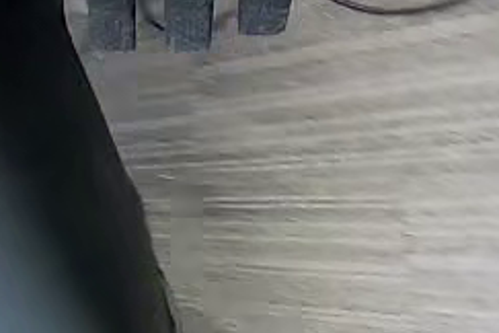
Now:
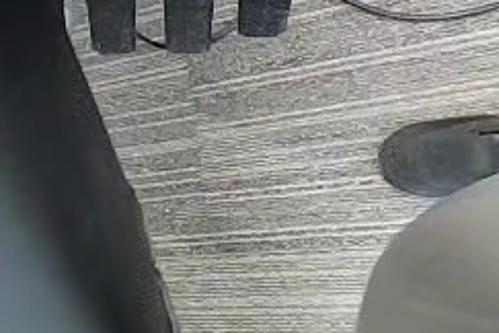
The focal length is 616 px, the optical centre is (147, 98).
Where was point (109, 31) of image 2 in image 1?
on the gripper
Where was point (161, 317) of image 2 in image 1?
on the gripper
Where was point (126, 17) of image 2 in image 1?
on the gripper
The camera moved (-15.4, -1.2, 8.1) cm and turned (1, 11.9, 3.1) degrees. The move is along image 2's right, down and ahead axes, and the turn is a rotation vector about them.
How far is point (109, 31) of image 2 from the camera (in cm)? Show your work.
Match in image 1: it moves with the camera, so can't triangulate
Depth by eye: about 16.9 cm
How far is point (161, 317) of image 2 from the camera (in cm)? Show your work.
Match in image 1: it moves with the camera, so can't triangulate
Depth by eye: about 7.6 cm
